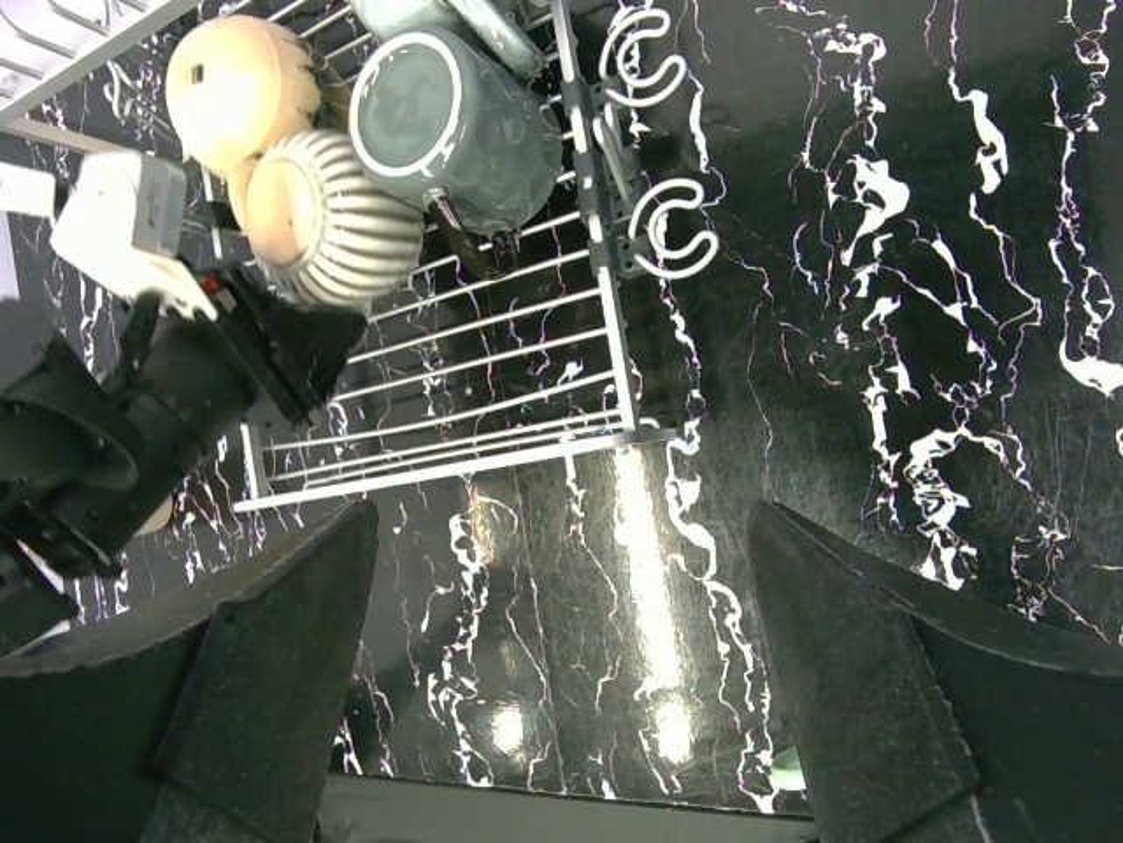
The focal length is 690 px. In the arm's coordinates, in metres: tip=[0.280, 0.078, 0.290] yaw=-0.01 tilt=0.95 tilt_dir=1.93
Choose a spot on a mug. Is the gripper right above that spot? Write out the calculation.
Mug: at (334, 241)
Where the gripper would land: (783, 455)
Gap right in the image ≈ -0.218 m
Gap up in the image ≈ 0.122 m
Image right, in the arm's axes = (cos(yaw), sin(yaw)) = (cos(-0.01), sin(-0.01)) = (1.000, -0.010)
Image up, in the arm's axes = (-sin(yaw), cos(yaw)) = (0.010, 1.000)
Move = gap right × image right + gap up × image up = -0.218 × (1.000, -0.010) + 0.122 × (0.010, 1.000) = (-0.217, 0.124) m
Target = tip + move = (0.280, 0.078) + (-0.217, 0.124) = (0.063, 0.202) m
Distance to move = √((-0.217)² + 0.124²) = 0.250 m
Lined up (within 0.02 m)? 0.250 ≥ 0.02, so no
